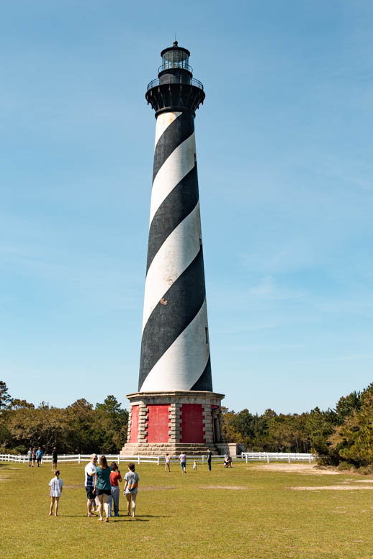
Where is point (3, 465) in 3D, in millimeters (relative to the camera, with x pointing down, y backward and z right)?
(13145, -42652, -12923)

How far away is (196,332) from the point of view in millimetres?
46354

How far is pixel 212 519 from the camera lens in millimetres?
15683

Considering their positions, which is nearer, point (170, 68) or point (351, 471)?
point (351, 471)

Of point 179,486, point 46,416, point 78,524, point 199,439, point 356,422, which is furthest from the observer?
point 46,416

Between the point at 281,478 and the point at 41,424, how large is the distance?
107 ft

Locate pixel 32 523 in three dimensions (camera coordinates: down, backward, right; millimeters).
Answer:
(5971, -14761, -3763)

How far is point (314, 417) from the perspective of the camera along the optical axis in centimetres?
4671

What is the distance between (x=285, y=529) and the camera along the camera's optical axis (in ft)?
46.1

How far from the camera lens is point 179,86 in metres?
49.5

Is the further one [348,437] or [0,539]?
[348,437]

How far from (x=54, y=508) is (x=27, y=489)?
8172 millimetres

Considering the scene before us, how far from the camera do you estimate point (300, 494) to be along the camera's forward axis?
22222mm

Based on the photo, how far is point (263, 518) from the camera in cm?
1590

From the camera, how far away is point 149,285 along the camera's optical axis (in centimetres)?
4751

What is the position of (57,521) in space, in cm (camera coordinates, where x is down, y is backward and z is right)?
(610, -1520, -323)

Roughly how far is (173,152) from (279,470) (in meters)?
25.3

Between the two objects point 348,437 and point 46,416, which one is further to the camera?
point 46,416

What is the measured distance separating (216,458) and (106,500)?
100.0 feet

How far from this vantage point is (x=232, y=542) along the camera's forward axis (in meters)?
12.4

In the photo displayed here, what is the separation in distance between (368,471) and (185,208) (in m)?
23.6

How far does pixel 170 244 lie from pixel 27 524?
109 feet

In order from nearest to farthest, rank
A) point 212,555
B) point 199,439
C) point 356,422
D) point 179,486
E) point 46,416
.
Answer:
point 212,555 < point 179,486 < point 356,422 < point 199,439 < point 46,416
